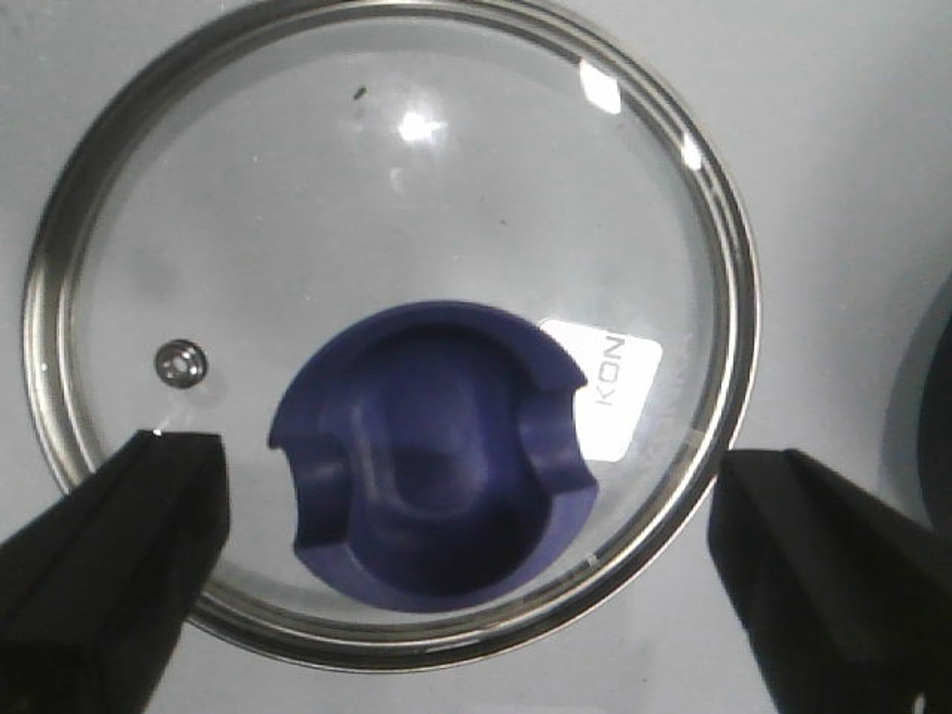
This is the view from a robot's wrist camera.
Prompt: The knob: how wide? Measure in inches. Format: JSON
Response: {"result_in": 2.0}

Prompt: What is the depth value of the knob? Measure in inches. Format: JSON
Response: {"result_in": 5.3}

